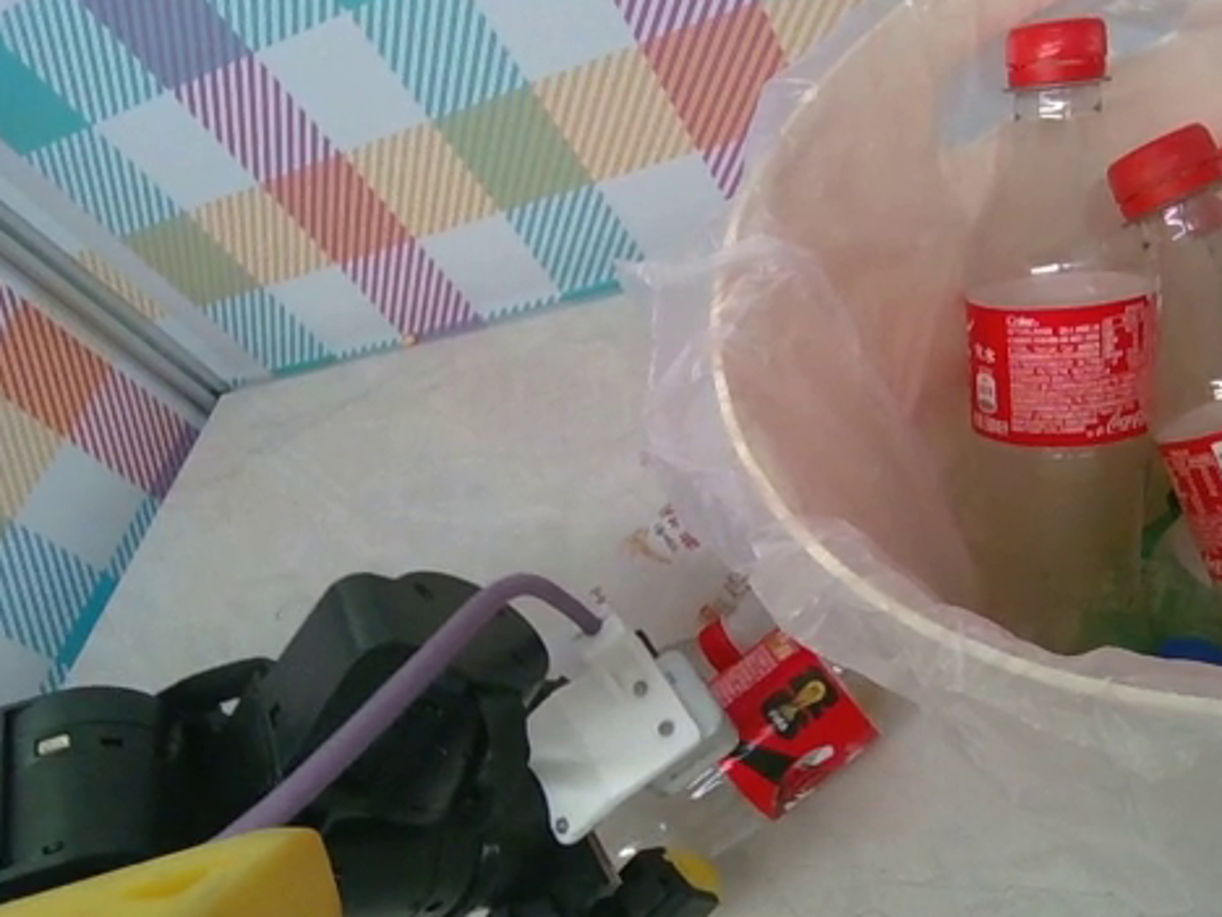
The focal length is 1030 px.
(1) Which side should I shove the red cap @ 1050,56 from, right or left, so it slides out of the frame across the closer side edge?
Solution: left
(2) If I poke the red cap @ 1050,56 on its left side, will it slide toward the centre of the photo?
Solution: no
